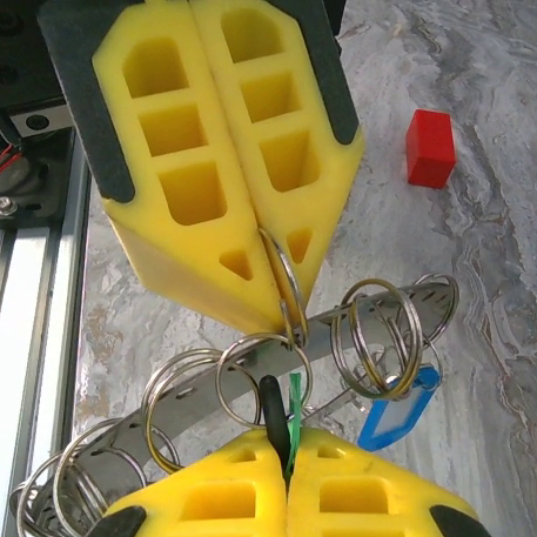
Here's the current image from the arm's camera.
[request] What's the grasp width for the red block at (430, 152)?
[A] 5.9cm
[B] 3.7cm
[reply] [B] 3.7cm
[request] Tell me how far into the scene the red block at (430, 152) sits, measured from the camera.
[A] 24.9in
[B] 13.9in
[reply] [B] 13.9in
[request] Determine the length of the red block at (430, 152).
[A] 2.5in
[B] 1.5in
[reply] [A] 2.5in
